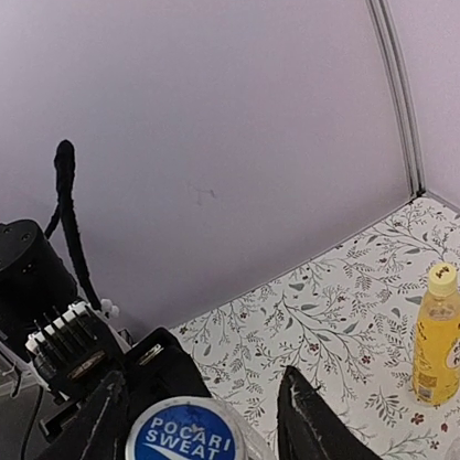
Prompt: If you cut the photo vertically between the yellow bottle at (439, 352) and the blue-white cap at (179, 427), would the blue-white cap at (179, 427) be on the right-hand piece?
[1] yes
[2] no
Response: 2

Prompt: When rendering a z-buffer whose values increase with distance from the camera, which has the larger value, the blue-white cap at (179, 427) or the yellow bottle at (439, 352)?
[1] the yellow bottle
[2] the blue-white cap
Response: 1

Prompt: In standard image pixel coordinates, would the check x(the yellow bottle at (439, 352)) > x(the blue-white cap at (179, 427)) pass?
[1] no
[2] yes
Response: 2

